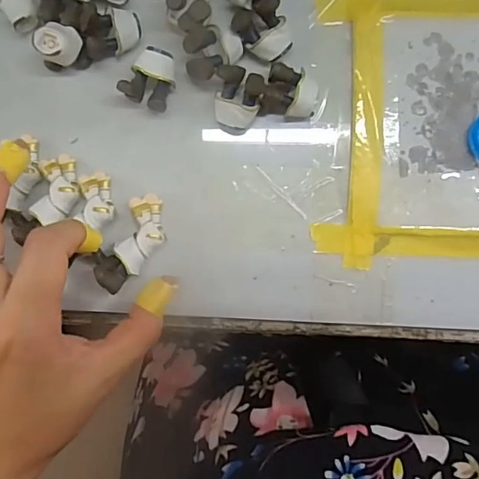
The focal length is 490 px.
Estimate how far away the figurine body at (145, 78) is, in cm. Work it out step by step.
Endpoints: (159, 49), (135, 103)
Real size: about 3.1 cm
Apparent size = sqrt((159 - 135)^2 + (103 - 49)^2) = 59 px
Distance = focal length * real size / apparent size = 490 * 3.1 / 59 = 25.7 cm
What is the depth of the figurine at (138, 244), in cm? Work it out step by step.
Endpoints: (159, 199), (107, 292)
Real size: about 5.4 cm
Apparent size = sqrt((159 - 107)^2 + (292 - 199)^2) = 107 px
Distance = focal length * real size / apparent size = 490 * 5.4 / 107 = 24.7 cm
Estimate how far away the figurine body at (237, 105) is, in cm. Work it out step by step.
Endpoints: (239, 66), (239, 134)
Real size: about 3.5 cm
Apparent size = 134 - 66 = 68 px
Distance = focal length * real size / apparent size = 490 * 3.5 / 68 = 25.2 cm
